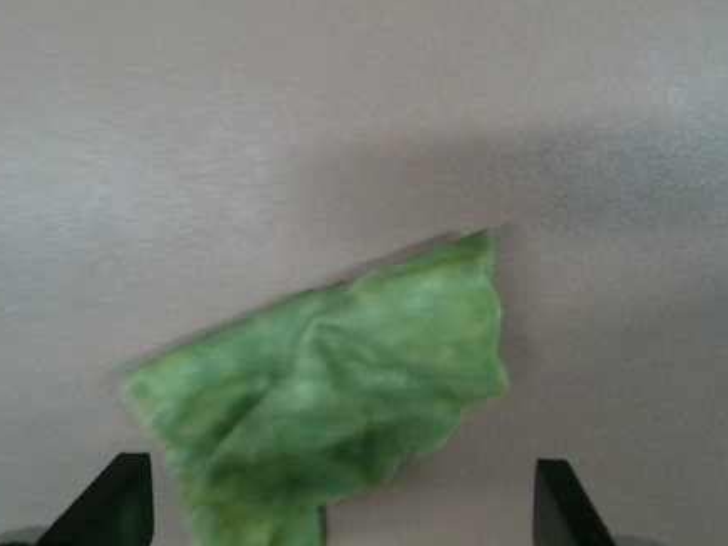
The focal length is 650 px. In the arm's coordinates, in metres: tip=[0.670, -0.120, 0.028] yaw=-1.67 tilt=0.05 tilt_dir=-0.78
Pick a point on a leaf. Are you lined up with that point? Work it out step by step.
Leaf: at (328, 396)
Going straight down, the gripper lands at: (346, 459)
Gap right in the image ≈ -0.005 m
Gap up in the image ≈ 0.019 m
Image right, in the arm's axes = (cos(yaw), sin(yaw)) = (cos(-1.67), sin(-1.67)) = (-0.099, -0.995)
Image up, in the arm's axes = (-sin(yaw), cos(yaw)) = (0.995, -0.099)
Move = gap right × image right + gap up × image up = -0.005 × (-0.099, -0.995) + 0.019 × (0.995, -0.099) = (0.019, 0.003) m
Goal = tip + move = (0.670, -0.120) + (0.019, 0.003) = (0.689, -0.117) m
Distance to move = √(0.019² + 0.003²) = 0.019 m
Lined up (within 0.02 m)? 0.019 < 0.02, so yes
